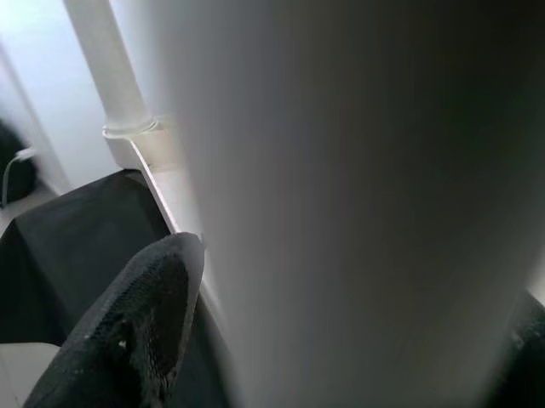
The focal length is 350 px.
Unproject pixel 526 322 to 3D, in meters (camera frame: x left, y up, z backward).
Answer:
(-0.051, -0.024, -0.070)

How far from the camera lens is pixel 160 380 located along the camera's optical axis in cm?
6.9

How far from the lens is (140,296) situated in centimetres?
6.7

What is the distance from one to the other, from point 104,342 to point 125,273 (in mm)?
15

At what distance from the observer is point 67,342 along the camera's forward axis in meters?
0.06

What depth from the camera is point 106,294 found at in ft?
0.22

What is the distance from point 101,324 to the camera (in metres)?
0.06

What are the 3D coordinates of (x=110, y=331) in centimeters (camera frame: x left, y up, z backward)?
(2.9, -2.3, -6.0)

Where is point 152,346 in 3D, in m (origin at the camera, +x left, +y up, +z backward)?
(0.024, -0.029, -0.068)

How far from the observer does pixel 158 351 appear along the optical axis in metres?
0.07

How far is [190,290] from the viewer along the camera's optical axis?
85 millimetres

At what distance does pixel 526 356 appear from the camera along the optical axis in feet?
0.22

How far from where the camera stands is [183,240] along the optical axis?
89 mm
